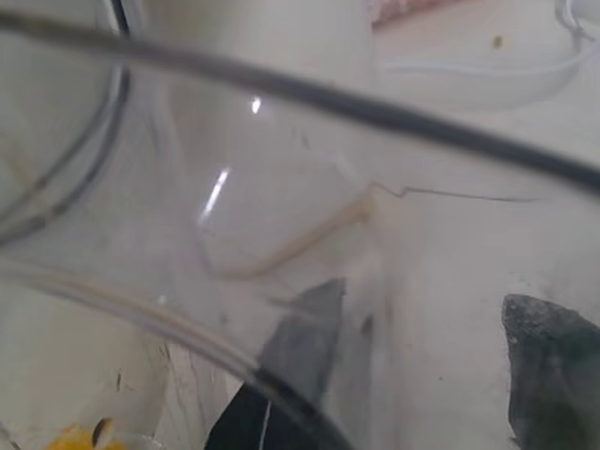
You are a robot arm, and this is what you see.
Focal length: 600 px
the surface at <273, 447> depth from viewpoint: 6.4 cm
real distance the surface at <273, 447> to the surface at <444, 5>: 34.3 cm
depth order the surface at <259, 406> vs the surface at <444, 5> - farther: the surface at <444, 5>
range to the surface at <390, 15>: 34.9 cm
